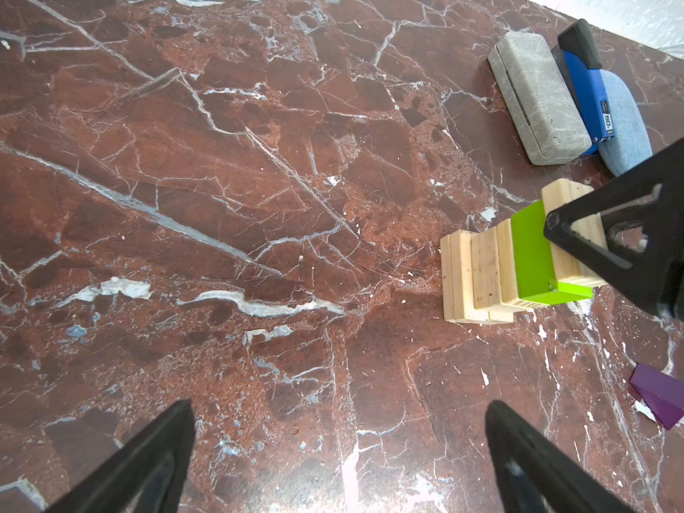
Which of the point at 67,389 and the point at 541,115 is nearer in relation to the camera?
the point at 67,389

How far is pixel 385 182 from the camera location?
0.954 ft

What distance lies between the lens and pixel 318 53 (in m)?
0.315

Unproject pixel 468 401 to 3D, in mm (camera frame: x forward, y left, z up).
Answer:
(249, -110, -117)

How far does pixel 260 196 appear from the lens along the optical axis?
0.252 meters

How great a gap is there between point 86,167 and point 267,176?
13.6 centimetres

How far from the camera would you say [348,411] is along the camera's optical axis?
8.77 inches

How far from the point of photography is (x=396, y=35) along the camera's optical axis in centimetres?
35.5

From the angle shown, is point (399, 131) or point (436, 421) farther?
point (399, 131)

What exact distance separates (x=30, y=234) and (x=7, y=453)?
12.9 centimetres

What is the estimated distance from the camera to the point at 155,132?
0.801 feet

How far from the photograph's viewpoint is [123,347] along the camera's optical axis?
0.647ft

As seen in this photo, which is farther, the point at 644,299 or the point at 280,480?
the point at 280,480

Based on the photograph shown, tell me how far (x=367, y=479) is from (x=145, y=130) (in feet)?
1.032

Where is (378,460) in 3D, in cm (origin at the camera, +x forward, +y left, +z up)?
(21.8, -2.8, -14.4)

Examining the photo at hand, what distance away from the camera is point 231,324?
218 millimetres

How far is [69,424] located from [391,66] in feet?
1.354

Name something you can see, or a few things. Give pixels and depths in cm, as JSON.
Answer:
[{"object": "lime-green block", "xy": [533, 257], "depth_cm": 19.3}, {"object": "purple block", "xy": [661, 400], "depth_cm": 28.4}, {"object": "grey slab", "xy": [538, 97], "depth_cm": 33.5}]
